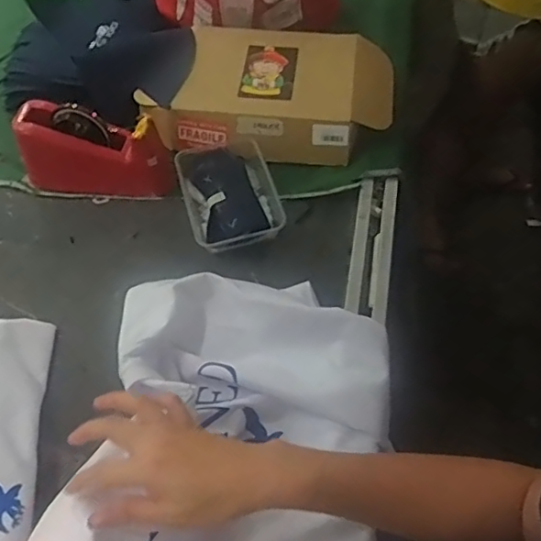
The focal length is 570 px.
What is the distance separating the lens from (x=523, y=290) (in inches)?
61.72

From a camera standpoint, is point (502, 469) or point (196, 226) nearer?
point (502, 469)

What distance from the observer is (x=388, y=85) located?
862mm

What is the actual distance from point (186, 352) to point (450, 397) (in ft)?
3.860

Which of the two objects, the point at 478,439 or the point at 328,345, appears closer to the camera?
the point at 328,345

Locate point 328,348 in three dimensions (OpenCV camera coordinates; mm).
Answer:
(65, 88, 642)

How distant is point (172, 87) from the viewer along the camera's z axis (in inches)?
33.24

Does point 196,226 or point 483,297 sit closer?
point 196,226

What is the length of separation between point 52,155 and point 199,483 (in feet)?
1.783

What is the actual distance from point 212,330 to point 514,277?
118.2cm

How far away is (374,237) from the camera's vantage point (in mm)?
763

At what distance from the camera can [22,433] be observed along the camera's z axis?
586 mm

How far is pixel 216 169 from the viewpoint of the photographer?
2.620 ft

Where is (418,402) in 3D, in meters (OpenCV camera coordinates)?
(0.420, 0.376, 1.621)

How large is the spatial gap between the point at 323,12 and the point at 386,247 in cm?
52.9

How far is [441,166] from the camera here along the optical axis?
1.584 m

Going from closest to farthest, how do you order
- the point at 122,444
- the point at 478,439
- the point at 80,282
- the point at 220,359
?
1. the point at 122,444
2. the point at 220,359
3. the point at 80,282
4. the point at 478,439

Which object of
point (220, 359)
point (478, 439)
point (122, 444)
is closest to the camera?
point (122, 444)

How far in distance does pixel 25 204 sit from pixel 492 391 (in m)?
1.328

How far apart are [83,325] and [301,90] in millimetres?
458

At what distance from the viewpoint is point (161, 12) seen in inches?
38.77

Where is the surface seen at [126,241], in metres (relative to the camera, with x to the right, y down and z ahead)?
(-0.194, -0.039, 0.772)

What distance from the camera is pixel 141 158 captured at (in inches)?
29.80
